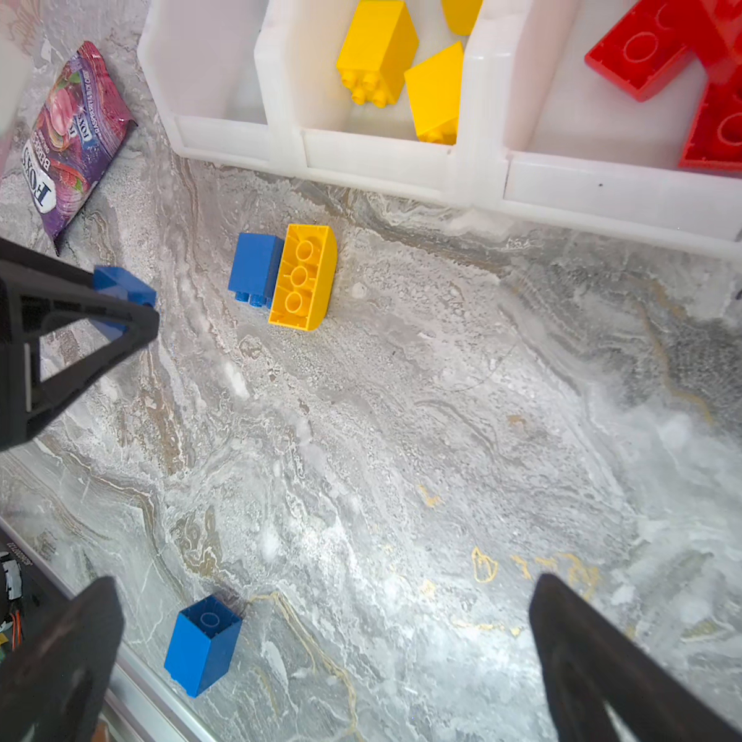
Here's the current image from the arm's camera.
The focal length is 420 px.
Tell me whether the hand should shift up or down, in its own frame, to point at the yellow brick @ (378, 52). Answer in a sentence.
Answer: Go up.
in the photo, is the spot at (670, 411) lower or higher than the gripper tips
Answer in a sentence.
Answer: The spot at (670, 411) is higher in the photo.
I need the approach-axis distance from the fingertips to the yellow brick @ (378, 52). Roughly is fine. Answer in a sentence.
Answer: The yellow brick @ (378, 52) is 9 inches ahead.
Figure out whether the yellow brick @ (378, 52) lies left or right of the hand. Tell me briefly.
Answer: Going by the photo, right.
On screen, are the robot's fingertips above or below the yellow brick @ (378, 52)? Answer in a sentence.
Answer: In the picture, the robot's fingertips are below the yellow brick @ (378, 52).
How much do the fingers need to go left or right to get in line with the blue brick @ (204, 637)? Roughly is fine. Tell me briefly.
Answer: 3 inches left or so.
